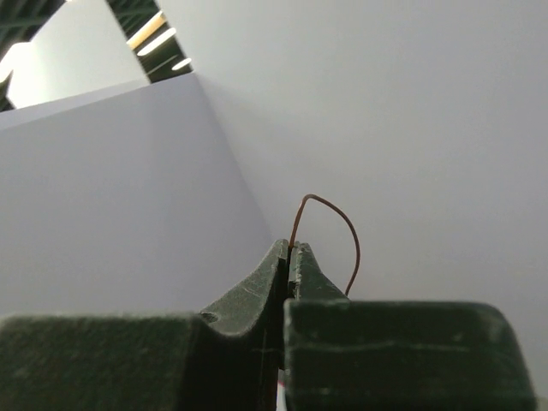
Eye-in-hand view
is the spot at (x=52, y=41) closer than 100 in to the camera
Yes.
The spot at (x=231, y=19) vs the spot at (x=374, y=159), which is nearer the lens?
spot at (x=374, y=159)
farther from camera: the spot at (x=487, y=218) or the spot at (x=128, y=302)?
spot at (x=128, y=302)
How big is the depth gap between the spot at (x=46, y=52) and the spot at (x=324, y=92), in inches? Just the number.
25.2
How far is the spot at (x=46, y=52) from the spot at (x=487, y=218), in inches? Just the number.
60.7
